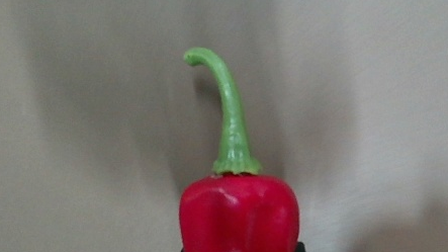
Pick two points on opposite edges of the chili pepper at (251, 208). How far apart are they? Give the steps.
Physical size ≈ 3.9 cm
Endpoints: (180, 208), (297, 208)
Size in the image = 297 - 180 = 117 px
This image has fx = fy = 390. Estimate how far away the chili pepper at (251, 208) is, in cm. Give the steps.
Depth = focal length * physical size / size in the image = 390 * 3.9 / 117 = 13.0 cm
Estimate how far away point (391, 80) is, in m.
0.166
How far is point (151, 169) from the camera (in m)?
0.178
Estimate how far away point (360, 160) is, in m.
0.173
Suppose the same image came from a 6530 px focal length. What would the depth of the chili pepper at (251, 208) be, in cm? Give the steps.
Depth = focal length * physical size / size in the image = 6530 * 3.9 / 117 = 217.7 cm
